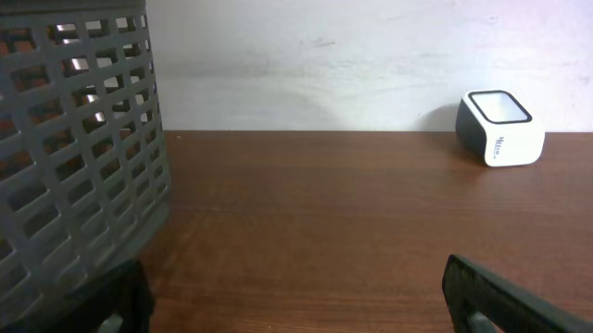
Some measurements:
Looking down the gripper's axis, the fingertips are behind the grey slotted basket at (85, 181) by 16.0 centimetres.
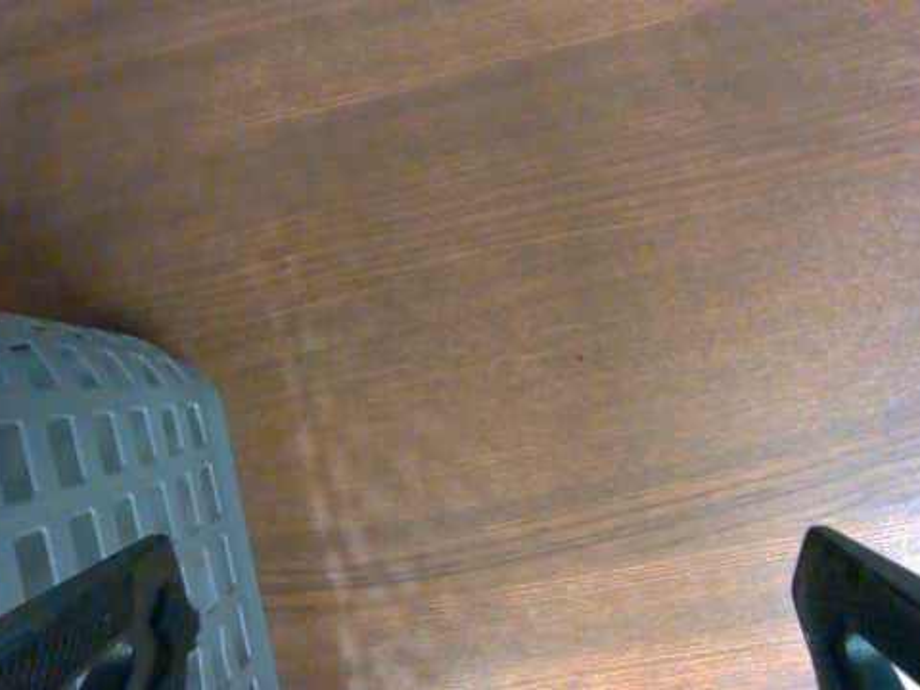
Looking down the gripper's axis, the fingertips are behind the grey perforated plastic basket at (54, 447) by 10.5 centimetres.
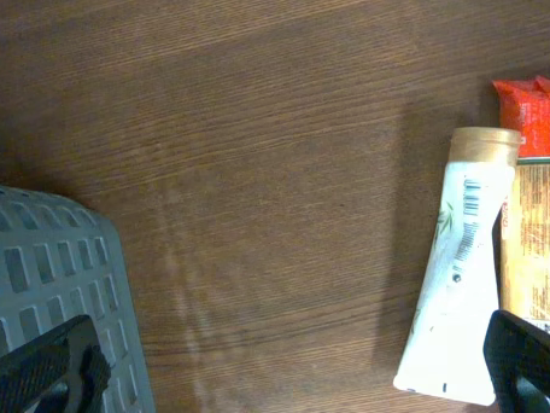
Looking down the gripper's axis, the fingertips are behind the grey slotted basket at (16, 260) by 11.1 centimetres.
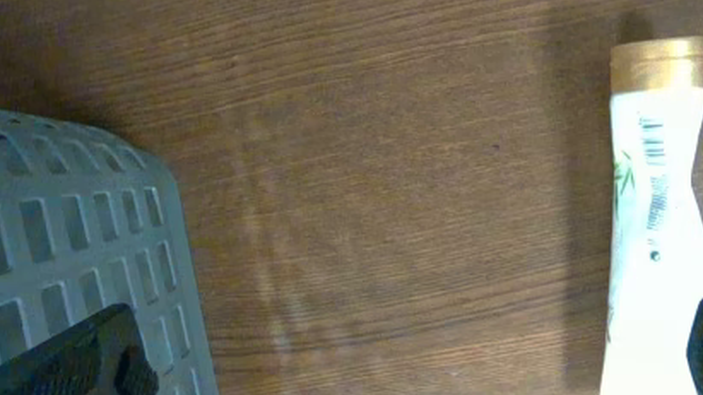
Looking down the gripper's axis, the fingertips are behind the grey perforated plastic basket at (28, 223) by 10.7 centimetres.
